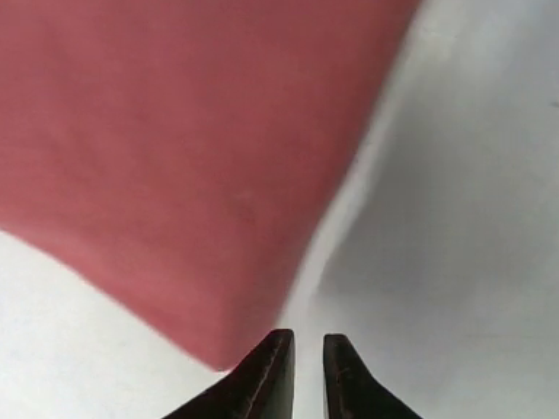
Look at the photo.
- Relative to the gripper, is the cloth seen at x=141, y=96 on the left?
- yes
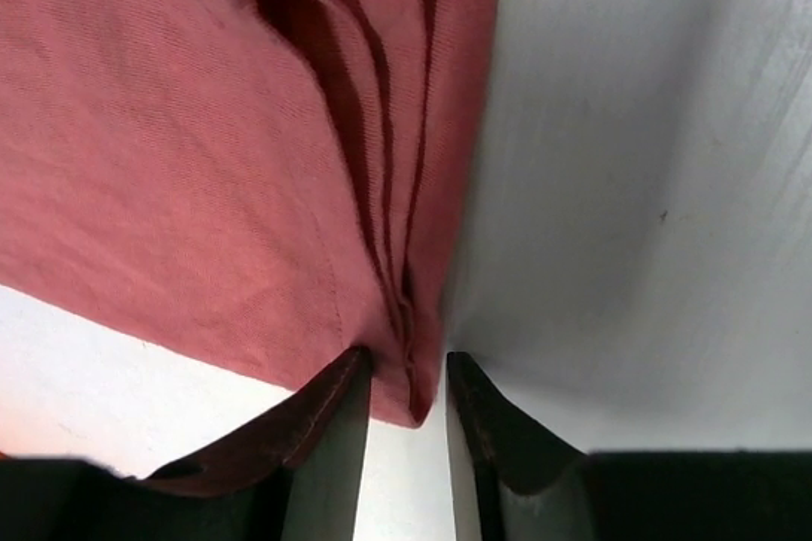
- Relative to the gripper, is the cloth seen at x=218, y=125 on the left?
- yes
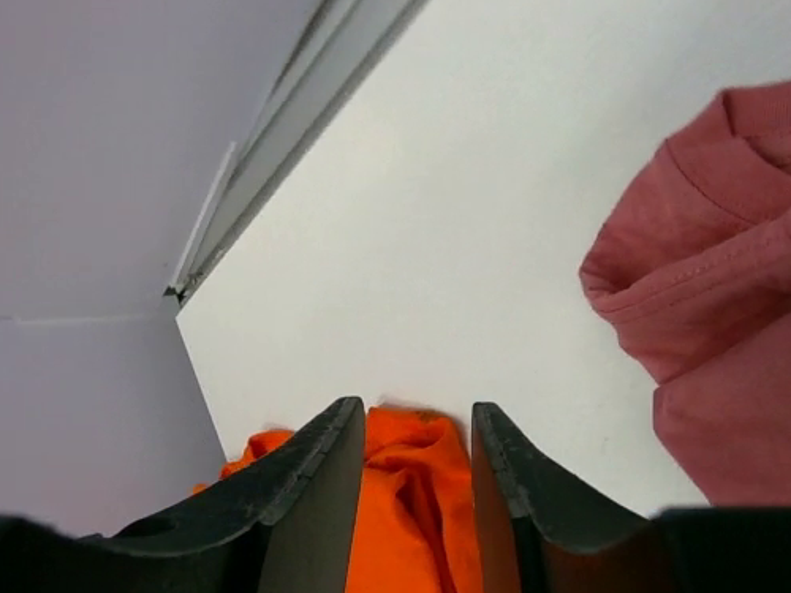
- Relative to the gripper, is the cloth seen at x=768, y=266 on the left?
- no
